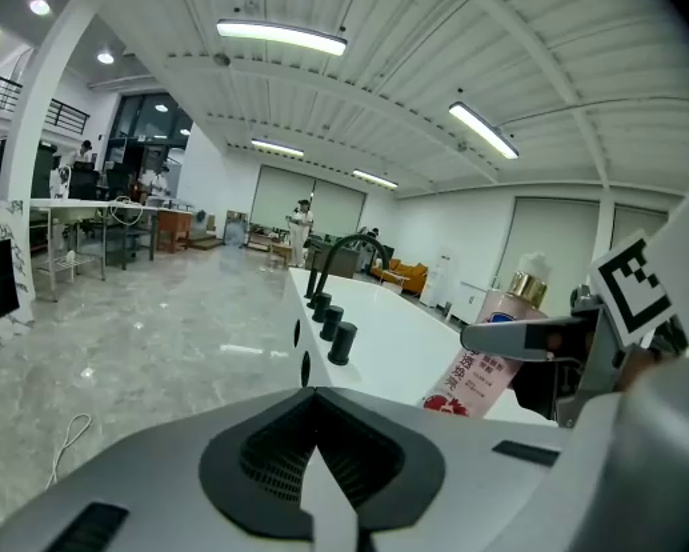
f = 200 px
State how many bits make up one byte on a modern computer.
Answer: Eight bits.
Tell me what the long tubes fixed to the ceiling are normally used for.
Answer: Lighting the room.
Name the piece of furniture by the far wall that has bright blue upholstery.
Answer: The sofa is orange, not blue.
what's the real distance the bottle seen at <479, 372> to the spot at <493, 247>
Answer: 435.9 centimeters
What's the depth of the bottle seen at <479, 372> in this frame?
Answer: 17.7 centimeters
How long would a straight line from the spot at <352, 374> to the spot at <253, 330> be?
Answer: 132.3 centimeters
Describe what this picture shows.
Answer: A wide-angle view of a large white workshop with a shiny marble-like floor, with a gripper in the foreground, a pink bottle held at the right, and people in the background.
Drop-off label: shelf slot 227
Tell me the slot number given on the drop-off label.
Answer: The drop-off label gives slot 227.
